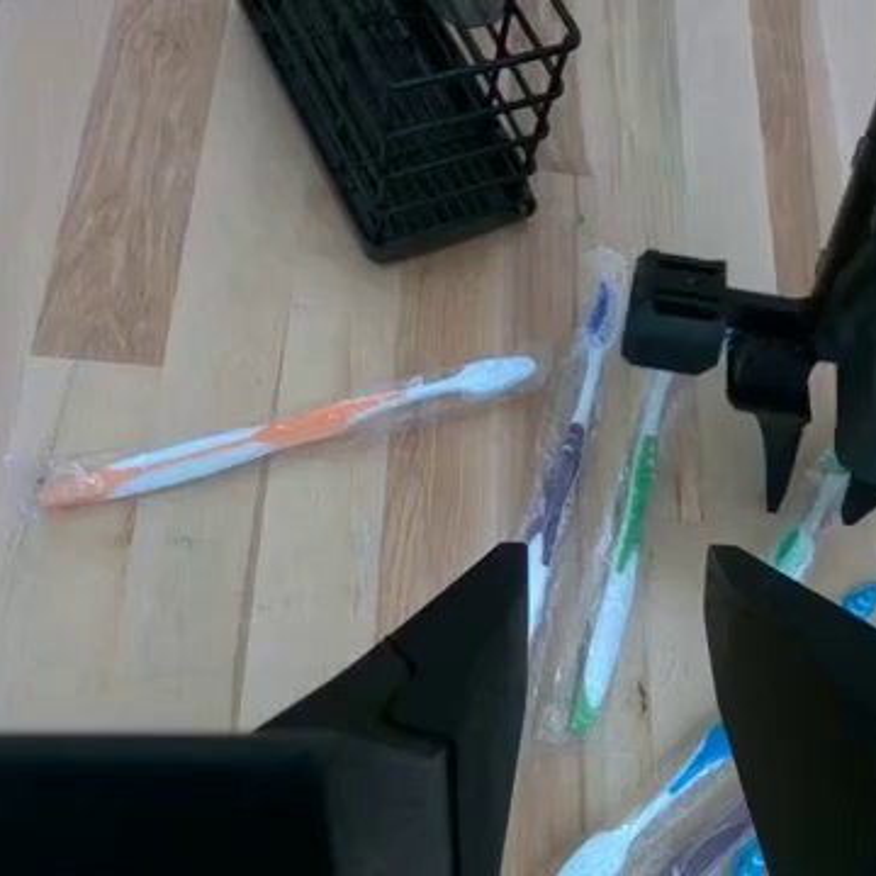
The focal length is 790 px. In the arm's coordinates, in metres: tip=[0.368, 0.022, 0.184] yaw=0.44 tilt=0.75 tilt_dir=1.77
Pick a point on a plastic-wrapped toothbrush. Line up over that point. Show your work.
Plastic-wrapped toothbrush: at (799, 546)
Spot straight below the gripper: (456, 674)
Error right in the image: about 0.139 m
Error up in the image: about 0.053 m
Image right, in the arm's axes = (cos(yaw), sin(yaw)) = (cos(0.44), sin(0.44)) = (0.905, 0.426)
Image up, in the arm's axes = (-sin(yaw), cos(yaw)) = (-0.426, 0.905)
Move = error right * image right + error up * image up = 0.139 * (0.905, 0.426) + 0.053 * (-0.426, 0.905) = (0.103, 0.107) m
Goal = tip + move = (0.368, 0.022) + (0.103, 0.107) = (0.471, 0.129) m
Length of the move = sqrt(0.103^2 + 0.107^2) = 0.149 m
Lined up before moving (within 0.02 m)? 0.149 >= 0.02, so no
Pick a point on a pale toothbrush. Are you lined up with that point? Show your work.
Pale toothbrush: at (609, 843)
Spot straight below the gripper: (456, 674)
Error right in the image: about 0.054 m
Error up in the image: about -0.056 m
Image right, in the arm's axes = (cos(yaw), sin(yaw)) = (cos(0.44), sin(0.44)) = (0.905, 0.426)
Image up, in the arm's axes = (-sin(yaw), cos(yaw)) = (-0.426, 0.905)
Move = error right * image right + error up * image up = 0.054 * (0.905, 0.426) + (-0.056) * (-0.426, 0.905) = (0.073, -0.028) m
Goal = tip + move = (0.368, 0.022) + (0.073, -0.028) = (0.441, -0.006) m
Length of the move = sqrt(0.073^2 + (-0.028)^2) = 0.078 m
Lined up (within 0.02 m)? 0.078 >= 0.02, so no
